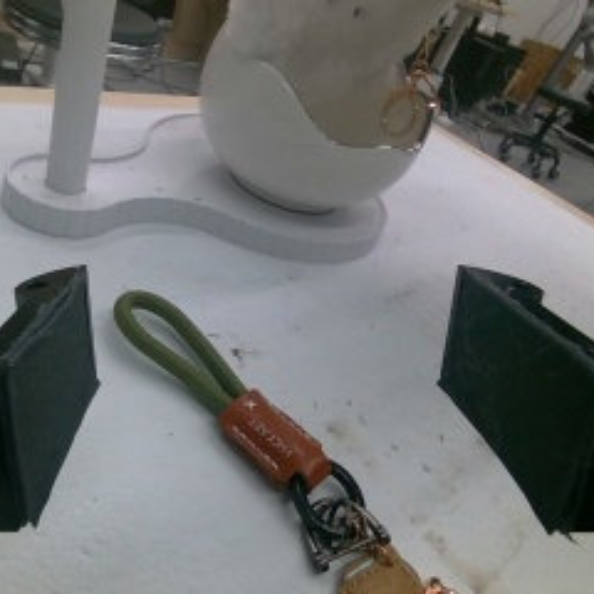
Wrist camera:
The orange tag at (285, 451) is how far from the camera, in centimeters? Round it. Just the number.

18

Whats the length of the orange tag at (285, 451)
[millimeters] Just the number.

39

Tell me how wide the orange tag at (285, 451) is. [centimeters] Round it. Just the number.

2

